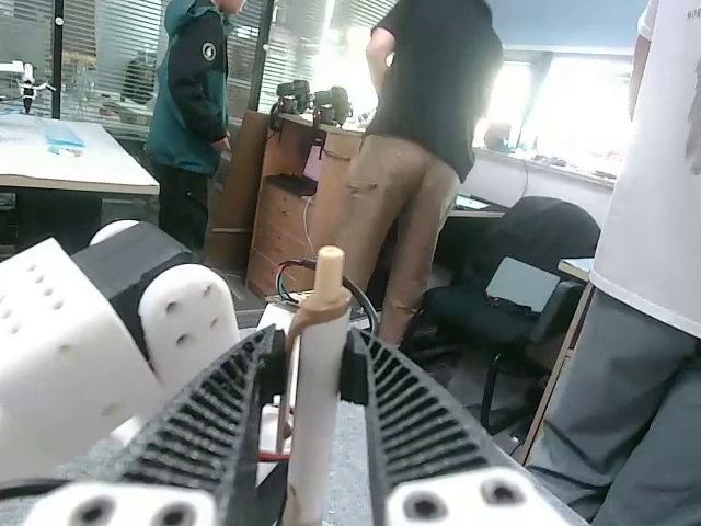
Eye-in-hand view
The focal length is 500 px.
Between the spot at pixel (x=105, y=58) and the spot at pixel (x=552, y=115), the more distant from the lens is the spot at pixel (x=552, y=115).
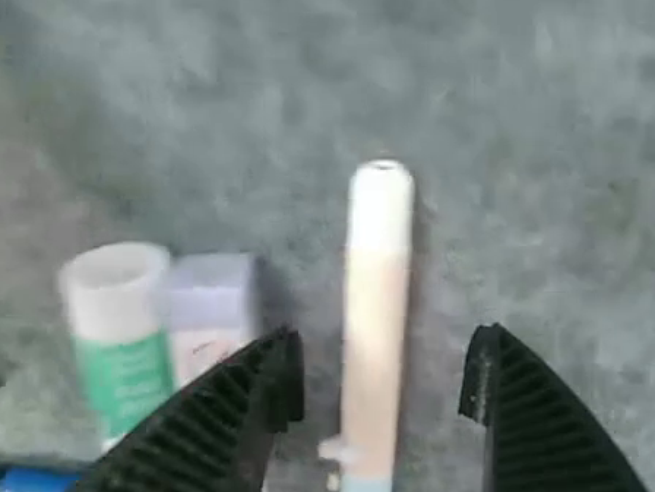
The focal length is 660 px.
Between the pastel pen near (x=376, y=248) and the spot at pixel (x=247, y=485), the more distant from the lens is the pastel pen near (x=376, y=248).
